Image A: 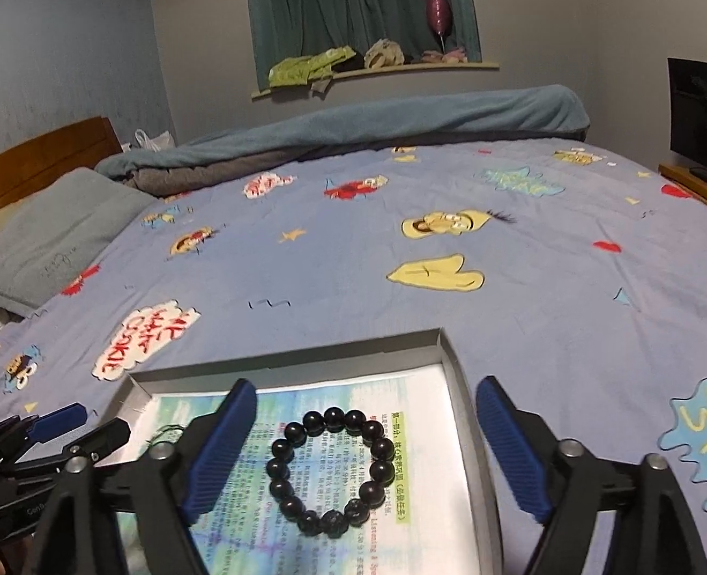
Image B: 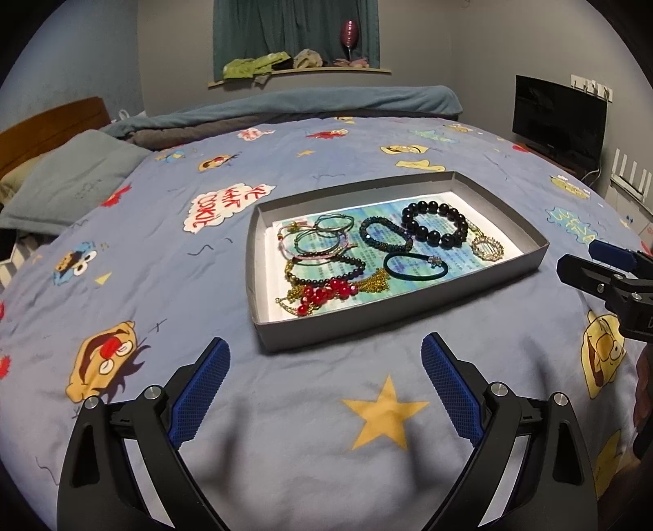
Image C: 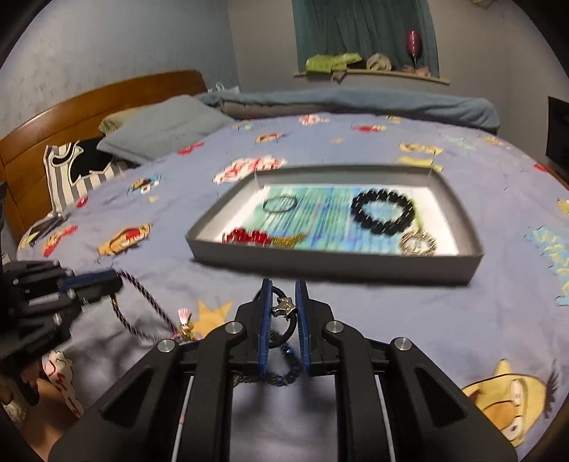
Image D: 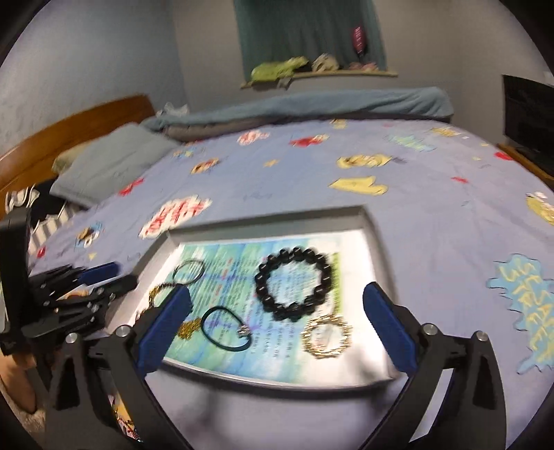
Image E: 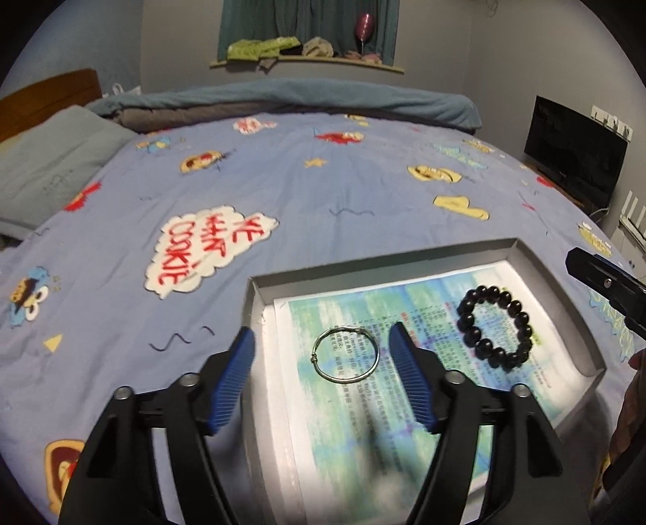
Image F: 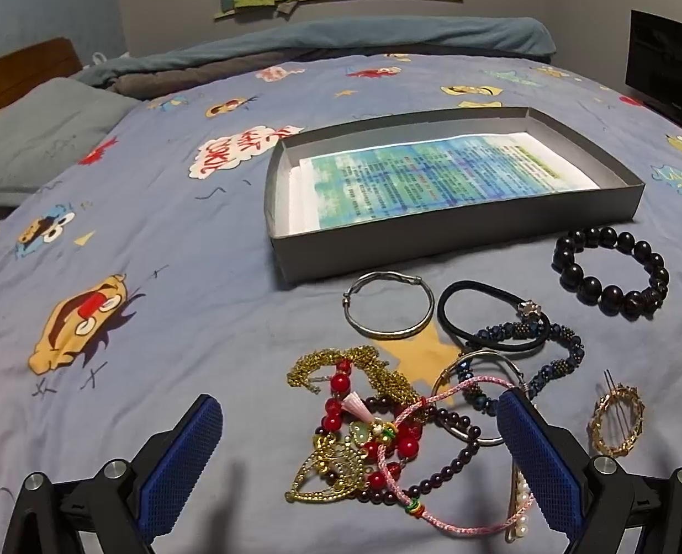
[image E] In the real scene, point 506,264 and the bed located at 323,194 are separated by 0.26 m, point to point.
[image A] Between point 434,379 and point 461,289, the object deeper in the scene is point 461,289.
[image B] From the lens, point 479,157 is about 0.50 m away.
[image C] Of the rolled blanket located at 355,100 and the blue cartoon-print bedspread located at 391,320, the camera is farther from the rolled blanket.
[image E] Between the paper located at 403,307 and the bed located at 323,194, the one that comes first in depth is the paper.
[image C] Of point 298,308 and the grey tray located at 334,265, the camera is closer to point 298,308.
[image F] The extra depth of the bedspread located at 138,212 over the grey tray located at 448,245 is 0.12 m.
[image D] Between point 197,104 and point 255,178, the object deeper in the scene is point 197,104.
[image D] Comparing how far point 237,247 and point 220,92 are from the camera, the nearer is point 237,247.
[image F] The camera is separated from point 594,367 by 0.14 m.
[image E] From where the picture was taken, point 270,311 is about 0.20 m away.
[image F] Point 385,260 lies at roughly 0.21 m from the camera.
